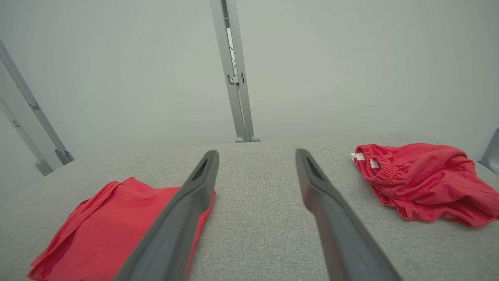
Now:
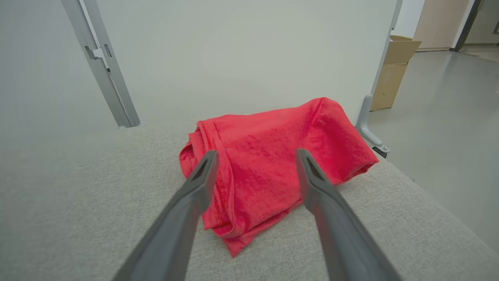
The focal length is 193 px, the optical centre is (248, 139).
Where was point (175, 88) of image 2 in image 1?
[288, 109]
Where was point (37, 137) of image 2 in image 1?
[180, 139]
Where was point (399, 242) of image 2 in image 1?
out of view
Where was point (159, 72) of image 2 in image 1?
[278, 96]
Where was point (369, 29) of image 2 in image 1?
out of view
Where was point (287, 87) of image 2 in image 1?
[402, 113]
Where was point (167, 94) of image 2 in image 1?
[280, 114]
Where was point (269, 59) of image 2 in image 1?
[385, 85]
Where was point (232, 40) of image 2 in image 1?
[349, 68]
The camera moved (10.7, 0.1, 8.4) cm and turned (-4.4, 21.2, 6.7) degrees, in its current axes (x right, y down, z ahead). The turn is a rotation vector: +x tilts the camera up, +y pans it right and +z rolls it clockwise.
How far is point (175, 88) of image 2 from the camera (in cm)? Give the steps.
In image 1: (288, 109)
Lens distortion: small
With the camera's turn undone = (288, 109) rotated by (4.4, -21.2, -6.7) degrees = (211, 93)
Parallax in x = 211 − 175 = 36 px
Pixels from centre = 211 − 248 = -37 px
Depth = (focal length × move right − pixels from centre × move ahead) / parallax = (193 × 10.7 − (-37) × 8.4) / 36 = (2065.1 − (-310.8)) / 36 = 2375.9 / 36 = 66.0 cm
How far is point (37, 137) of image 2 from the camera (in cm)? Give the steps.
In image 1: (180, 139)
Lens distortion: too large to triangulate
Depth by eye ≈ 62.2 cm
